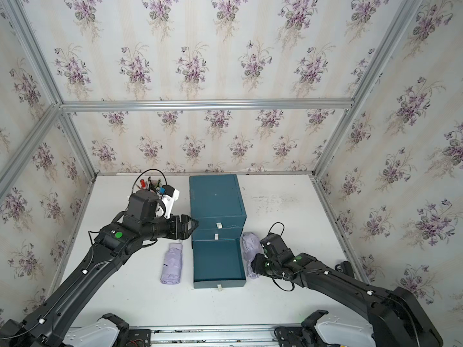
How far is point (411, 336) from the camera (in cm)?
42.9
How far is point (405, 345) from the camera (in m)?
0.41
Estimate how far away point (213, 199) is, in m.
0.84
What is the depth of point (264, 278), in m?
0.88
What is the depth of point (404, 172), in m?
0.80
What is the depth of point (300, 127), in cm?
108.2
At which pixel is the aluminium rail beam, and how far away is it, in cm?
(237, 342), 76.1 cm
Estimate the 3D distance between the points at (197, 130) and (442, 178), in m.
0.85
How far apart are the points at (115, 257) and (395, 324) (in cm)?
52.8
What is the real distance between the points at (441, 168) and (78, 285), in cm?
98.9
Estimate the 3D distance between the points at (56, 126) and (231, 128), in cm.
74.6
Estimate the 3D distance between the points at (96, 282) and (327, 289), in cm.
52.9
